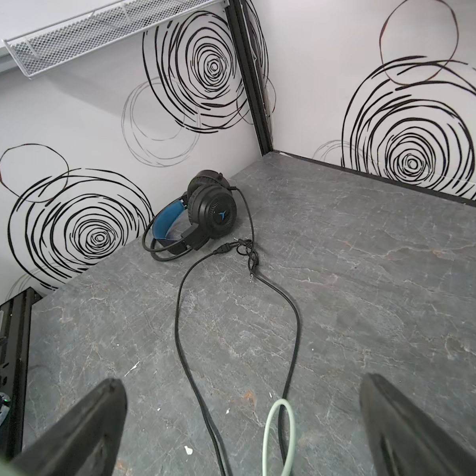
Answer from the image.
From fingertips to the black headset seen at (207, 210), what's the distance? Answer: 419 mm
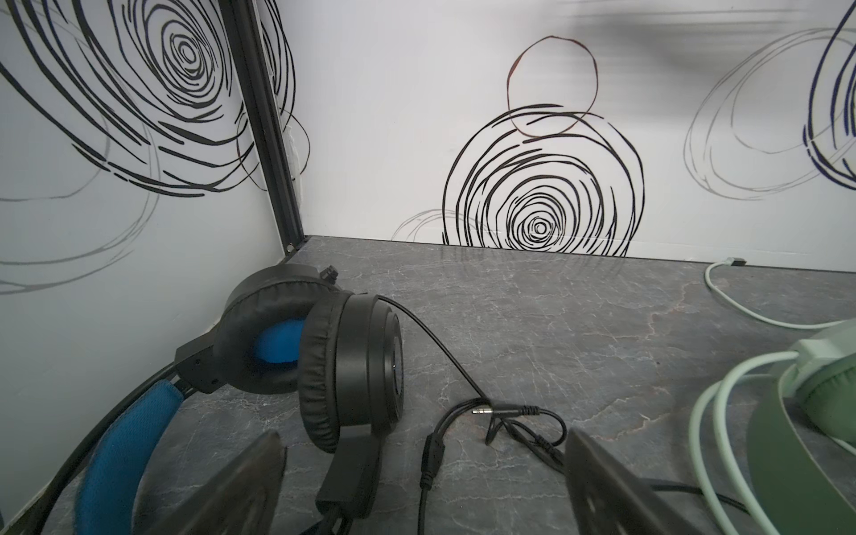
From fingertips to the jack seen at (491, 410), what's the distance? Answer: 171 mm
